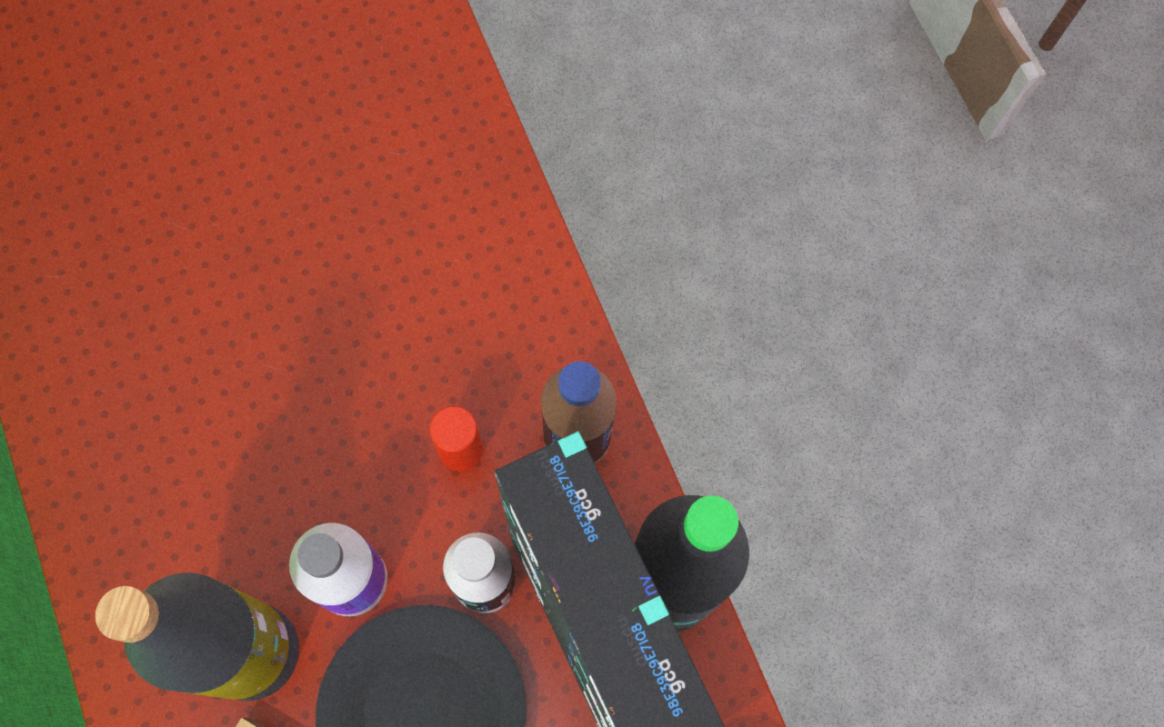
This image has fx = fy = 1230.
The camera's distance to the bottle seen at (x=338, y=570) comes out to 88.2 cm.
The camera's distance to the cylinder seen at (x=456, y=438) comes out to 96.0 cm.
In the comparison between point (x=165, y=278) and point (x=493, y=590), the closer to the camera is point (x=493, y=590).
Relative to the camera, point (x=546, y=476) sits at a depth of 74.0 cm.
